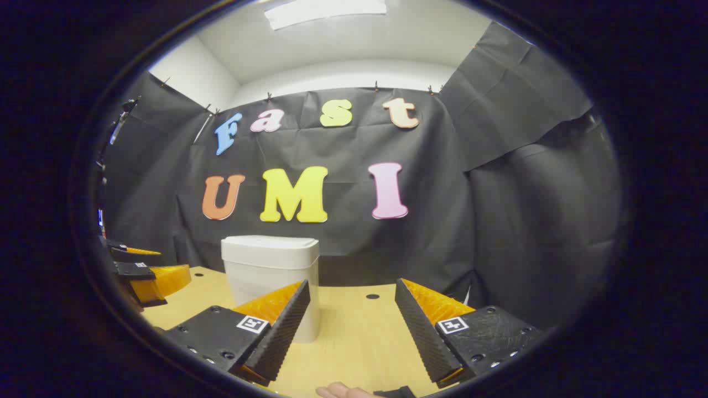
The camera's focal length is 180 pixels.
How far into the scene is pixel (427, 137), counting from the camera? 825 mm.
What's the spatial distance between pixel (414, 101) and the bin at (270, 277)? 1204 mm.
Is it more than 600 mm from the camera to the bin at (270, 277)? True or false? False.
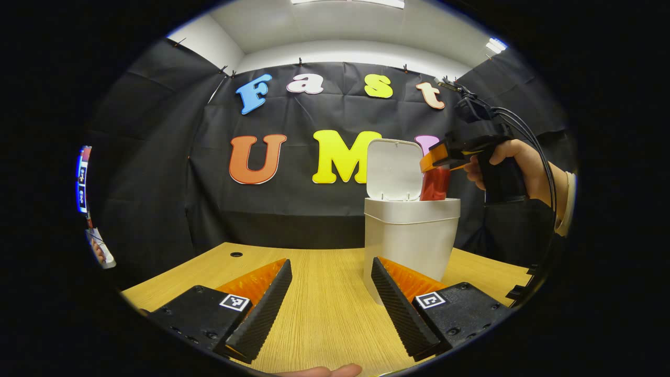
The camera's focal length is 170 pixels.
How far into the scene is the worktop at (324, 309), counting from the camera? 274 mm.
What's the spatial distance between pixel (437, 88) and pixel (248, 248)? 1599 mm.
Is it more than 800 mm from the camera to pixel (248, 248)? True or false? False.
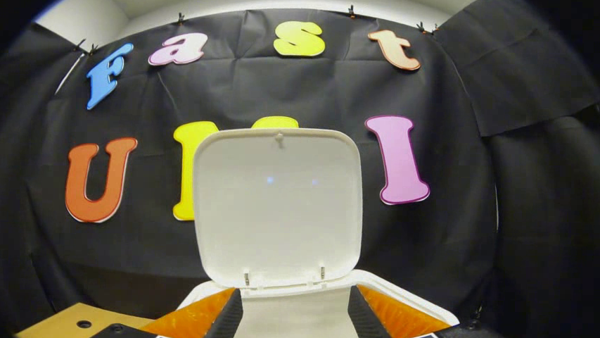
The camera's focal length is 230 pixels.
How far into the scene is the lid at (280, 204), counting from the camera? 231 mm.
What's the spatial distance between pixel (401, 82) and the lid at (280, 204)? 728 mm.
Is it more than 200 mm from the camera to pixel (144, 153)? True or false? True.
